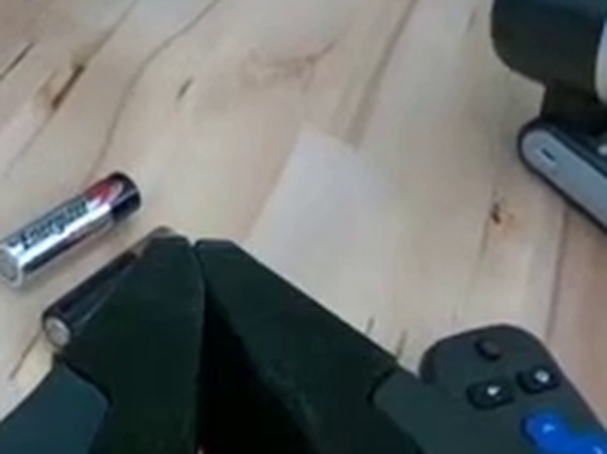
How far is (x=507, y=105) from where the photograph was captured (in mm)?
413

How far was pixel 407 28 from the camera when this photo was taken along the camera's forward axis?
42.6 centimetres

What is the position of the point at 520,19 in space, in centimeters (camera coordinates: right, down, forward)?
(7.3, -7.2, 35.6)

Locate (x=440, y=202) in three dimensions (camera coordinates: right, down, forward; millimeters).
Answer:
(46, -9, 361)

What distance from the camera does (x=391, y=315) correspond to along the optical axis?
12.62 inches

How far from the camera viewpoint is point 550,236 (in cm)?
36.9

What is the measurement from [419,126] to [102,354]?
31.9 cm

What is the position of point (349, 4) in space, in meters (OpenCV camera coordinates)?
(0.018, -0.095, 0.425)

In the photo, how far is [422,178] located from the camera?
36.6 cm

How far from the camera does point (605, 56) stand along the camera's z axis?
1.115 feet

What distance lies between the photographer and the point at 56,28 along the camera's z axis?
1.161 feet

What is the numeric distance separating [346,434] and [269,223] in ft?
0.85

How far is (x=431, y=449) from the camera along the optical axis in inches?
2.61

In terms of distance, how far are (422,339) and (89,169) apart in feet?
0.38

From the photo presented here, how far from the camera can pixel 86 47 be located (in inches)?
13.91
